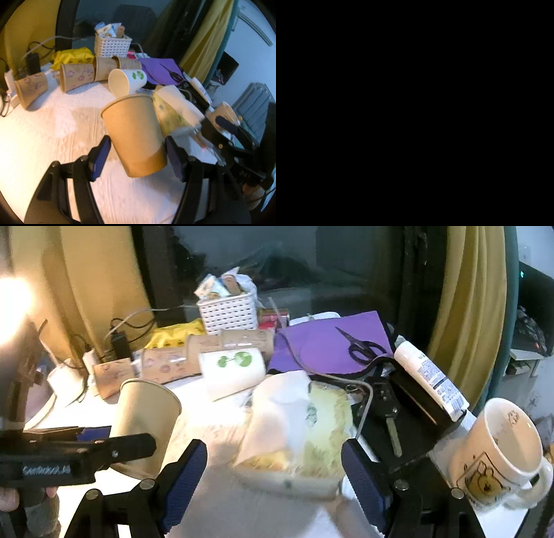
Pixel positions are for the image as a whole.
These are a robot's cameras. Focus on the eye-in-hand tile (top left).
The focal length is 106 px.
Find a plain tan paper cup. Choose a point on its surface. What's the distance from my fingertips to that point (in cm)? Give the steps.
Where the fingertips would meet: at (137, 138), depth ~ 13.1 cm
Plain tan paper cup: at (136, 134), depth ~ 9.6 cm
Forward = object depth - fingertip depth = 9.6 - 13.1 = -3.5 cm
Right of the fingertips ~ -0.1 cm
Down from the fingertips ~ -1.3 cm
Total distance = sqrt(forward**2 + right**2 + down**2) = sqrt((-3.5)**2 + (-0.1)**2 + (-1.3)**2) = 3.7 cm
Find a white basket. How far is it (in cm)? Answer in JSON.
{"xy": [112, 44], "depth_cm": 25.1}
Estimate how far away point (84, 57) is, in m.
0.24
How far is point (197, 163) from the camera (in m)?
0.06
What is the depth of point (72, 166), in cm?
6.5
